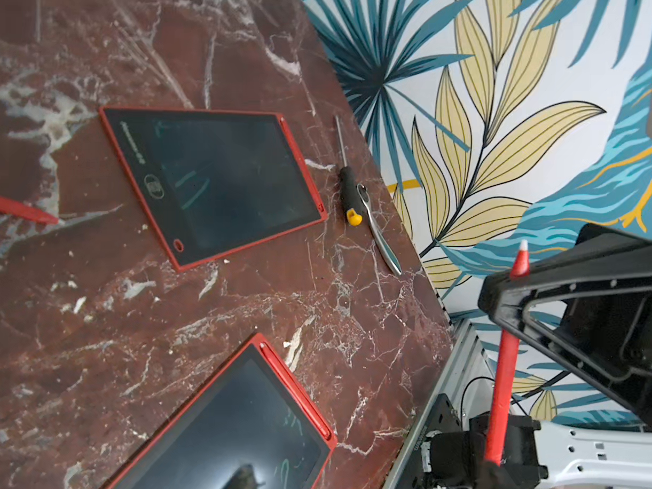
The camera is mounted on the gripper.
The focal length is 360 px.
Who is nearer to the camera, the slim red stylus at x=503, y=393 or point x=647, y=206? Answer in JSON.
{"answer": "slim red stylus at x=503, y=393"}
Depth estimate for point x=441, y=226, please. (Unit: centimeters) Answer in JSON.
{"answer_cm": 69.4}
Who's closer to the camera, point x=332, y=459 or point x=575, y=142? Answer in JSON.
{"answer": "point x=332, y=459"}
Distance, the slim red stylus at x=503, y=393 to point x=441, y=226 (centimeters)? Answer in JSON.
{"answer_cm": 56.5}
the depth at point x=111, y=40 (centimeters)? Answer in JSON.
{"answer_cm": 36.9}
